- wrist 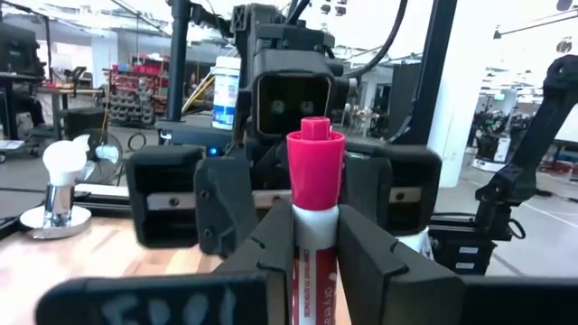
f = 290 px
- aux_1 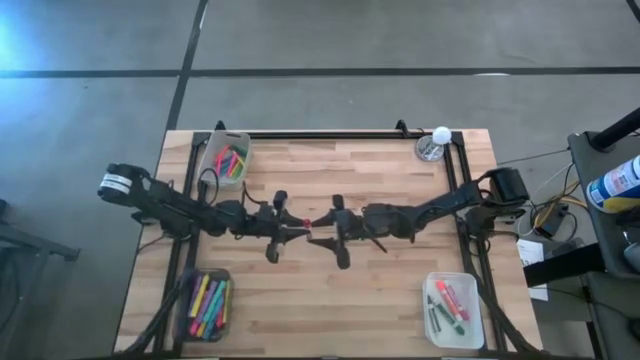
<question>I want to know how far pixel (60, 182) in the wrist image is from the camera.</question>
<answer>0.48 m</answer>
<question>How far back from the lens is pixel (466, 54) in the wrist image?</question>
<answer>3.43 m</answer>
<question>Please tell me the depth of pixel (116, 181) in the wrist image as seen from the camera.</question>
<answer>2.59 m</answer>
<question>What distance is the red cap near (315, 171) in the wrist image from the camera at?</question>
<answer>0.08 m</answer>
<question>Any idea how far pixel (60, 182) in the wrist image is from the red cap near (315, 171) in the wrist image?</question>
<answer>0.56 m</answer>
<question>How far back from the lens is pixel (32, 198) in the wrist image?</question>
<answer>2.33 m</answer>
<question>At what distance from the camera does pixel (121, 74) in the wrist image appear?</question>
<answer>4.19 m</answer>
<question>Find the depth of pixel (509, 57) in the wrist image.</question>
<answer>4.03 m</answer>
